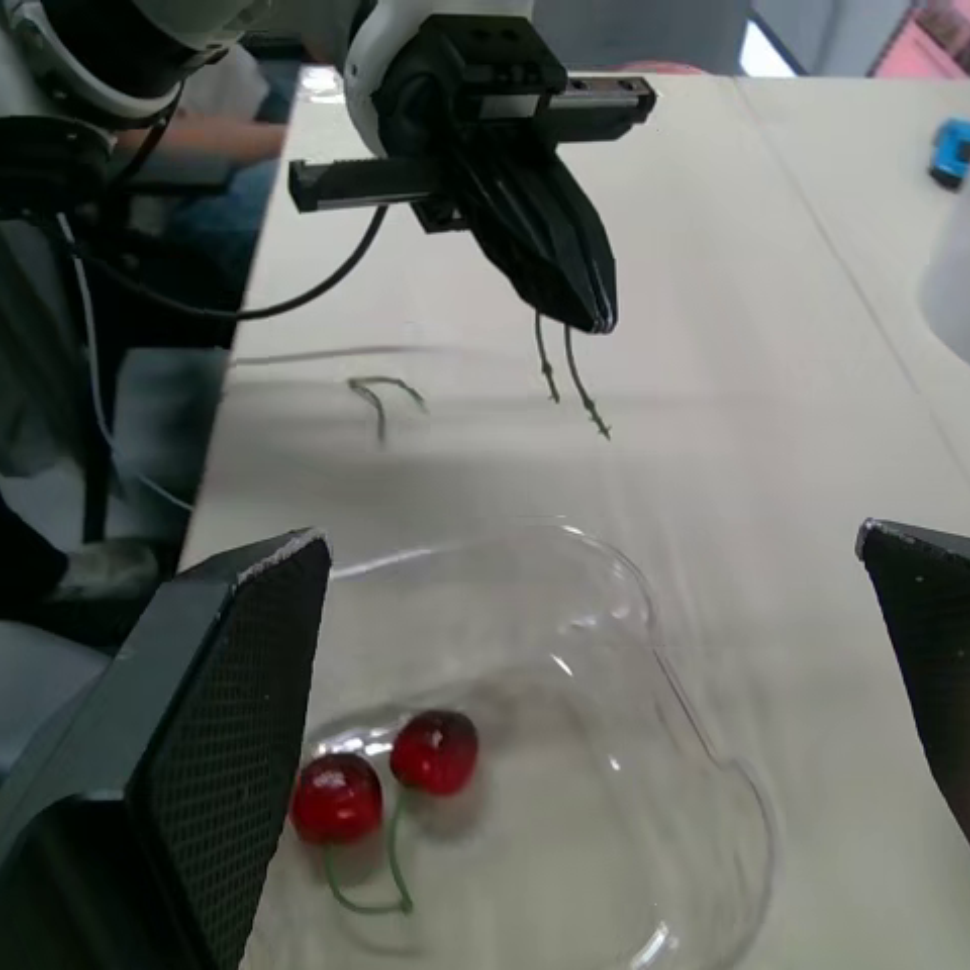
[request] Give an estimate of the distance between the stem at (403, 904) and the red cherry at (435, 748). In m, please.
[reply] 0.051 m
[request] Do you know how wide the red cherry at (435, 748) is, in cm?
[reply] 2.9 cm
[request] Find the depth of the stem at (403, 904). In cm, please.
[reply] 26.5 cm
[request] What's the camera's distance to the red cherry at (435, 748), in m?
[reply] 0.277 m
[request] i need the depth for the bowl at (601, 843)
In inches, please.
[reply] 11.1 in
